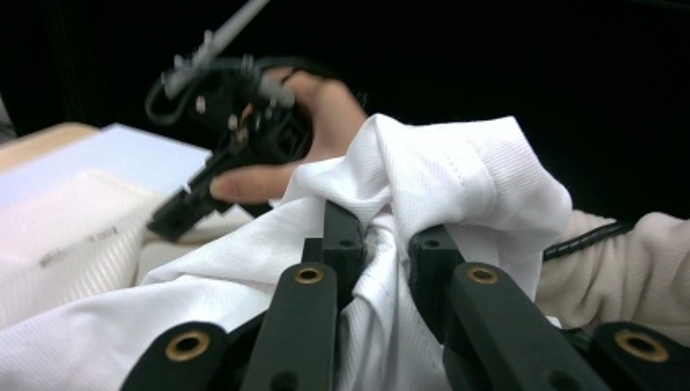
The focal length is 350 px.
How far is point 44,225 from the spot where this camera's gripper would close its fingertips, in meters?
0.419

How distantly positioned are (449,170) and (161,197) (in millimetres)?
447

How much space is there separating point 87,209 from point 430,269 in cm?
45.5

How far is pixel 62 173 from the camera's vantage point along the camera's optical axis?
17.76 inches

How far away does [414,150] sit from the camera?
0.091 meters

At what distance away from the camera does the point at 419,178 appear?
8.8 centimetres

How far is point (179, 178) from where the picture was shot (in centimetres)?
49.5

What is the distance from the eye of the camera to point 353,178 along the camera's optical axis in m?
0.097

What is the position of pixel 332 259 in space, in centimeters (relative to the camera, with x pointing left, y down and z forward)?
(0.3, 1.4, 7.8)

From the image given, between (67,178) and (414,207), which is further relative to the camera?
(67,178)

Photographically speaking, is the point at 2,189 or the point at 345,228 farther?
the point at 2,189

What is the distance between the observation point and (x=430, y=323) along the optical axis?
8.0 centimetres

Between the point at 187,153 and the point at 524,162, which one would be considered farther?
the point at 187,153

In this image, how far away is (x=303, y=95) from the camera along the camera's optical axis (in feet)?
0.749

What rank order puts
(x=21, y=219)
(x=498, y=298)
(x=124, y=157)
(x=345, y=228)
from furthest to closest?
(x=124, y=157) > (x=21, y=219) > (x=345, y=228) > (x=498, y=298)

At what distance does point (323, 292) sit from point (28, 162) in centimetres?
56.9

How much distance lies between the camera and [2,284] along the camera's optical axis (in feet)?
1.025

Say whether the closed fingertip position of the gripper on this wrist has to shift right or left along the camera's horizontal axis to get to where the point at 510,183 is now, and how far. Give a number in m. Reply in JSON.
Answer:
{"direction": "right", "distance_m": 0.033}

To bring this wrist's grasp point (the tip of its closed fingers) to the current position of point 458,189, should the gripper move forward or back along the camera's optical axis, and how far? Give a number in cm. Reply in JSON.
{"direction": "back", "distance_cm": 2.6}

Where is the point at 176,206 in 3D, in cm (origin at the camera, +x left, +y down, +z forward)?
(12.0, 0.7, 25.1)

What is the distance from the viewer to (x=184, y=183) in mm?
487

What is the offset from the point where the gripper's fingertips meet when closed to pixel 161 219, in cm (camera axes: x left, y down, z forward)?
(14.3, 1.0, 14.3)

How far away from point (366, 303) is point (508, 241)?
5.8 cm

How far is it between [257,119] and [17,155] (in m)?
0.452

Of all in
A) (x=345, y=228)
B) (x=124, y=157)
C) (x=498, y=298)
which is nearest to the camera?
(x=498, y=298)

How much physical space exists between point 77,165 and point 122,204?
114 mm

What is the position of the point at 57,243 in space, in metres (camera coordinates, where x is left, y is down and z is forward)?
(0.293, 0.049, 0.357)
